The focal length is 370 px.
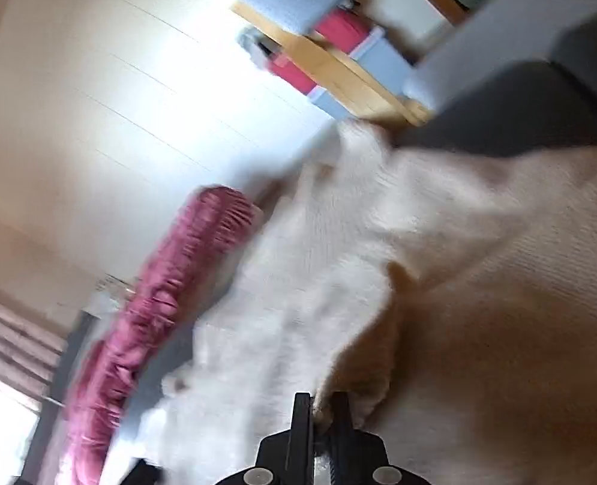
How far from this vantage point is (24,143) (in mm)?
2513

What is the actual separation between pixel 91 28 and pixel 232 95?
1210 millimetres

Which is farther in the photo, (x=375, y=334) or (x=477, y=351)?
(x=375, y=334)

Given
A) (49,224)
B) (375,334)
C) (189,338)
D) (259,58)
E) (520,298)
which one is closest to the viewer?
(520,298)

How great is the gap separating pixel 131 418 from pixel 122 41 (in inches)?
98.49

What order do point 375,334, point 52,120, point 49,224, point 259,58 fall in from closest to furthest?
point 375,334 → point 259,58 → point 52,120 → point 49,224

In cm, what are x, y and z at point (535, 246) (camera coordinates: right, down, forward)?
(7.4, -0.2, 9.9)

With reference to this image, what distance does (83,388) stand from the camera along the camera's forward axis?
88.32 inches

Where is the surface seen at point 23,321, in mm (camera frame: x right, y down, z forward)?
(-2520, 580, 2616)

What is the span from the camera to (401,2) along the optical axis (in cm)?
187.0

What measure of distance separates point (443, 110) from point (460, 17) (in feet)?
7.63

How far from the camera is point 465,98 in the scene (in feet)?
0.73

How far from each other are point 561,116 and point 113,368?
1283mm

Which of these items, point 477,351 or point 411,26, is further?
point 411,26

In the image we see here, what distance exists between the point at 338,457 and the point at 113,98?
9.519 feet

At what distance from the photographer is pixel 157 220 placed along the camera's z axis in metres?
3.04

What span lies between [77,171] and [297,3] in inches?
113.01

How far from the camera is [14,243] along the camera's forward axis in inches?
117.65

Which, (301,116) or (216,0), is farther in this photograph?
(301,116)

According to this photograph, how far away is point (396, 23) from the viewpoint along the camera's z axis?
6.445ft

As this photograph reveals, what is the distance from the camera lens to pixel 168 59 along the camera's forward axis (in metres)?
2.20

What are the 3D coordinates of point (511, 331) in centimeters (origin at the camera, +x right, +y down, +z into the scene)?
(6.3, 2.4, 9.3)

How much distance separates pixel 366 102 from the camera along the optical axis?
0.31 metres
